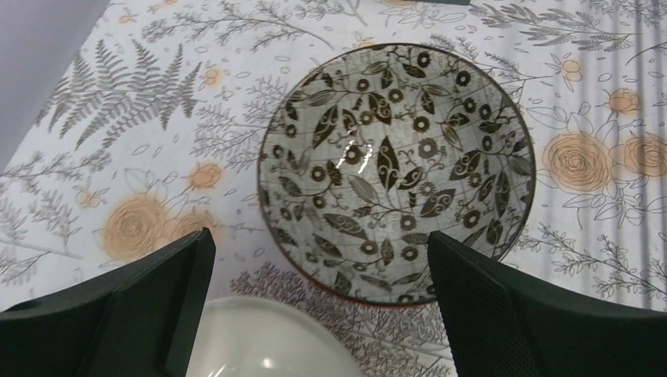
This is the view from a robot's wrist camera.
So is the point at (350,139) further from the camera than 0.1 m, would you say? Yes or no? Yes.
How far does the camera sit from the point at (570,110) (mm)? 240
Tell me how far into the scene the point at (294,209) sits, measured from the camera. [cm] 17.9
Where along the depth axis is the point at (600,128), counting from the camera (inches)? 9.2
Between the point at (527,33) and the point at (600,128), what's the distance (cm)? 8.5
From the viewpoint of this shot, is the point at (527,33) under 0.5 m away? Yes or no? Yes.
